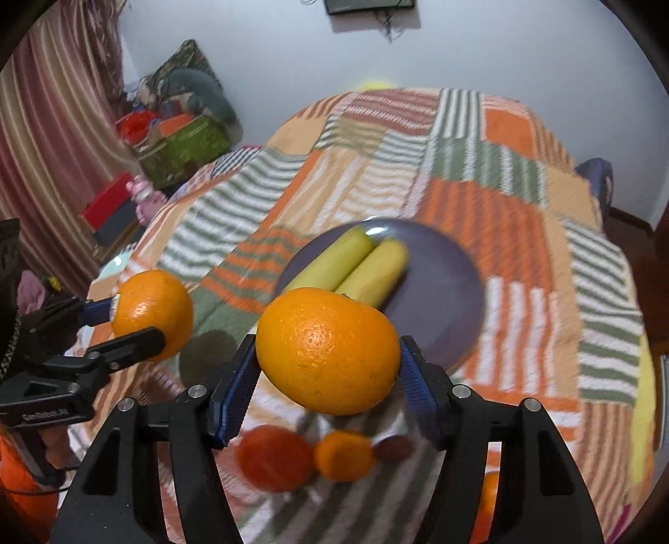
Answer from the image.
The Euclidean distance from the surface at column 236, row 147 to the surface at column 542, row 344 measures 184.7 centimeters.
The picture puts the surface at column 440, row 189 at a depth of 31.8 centimeters.
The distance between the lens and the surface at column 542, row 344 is 16.2 centimeters.
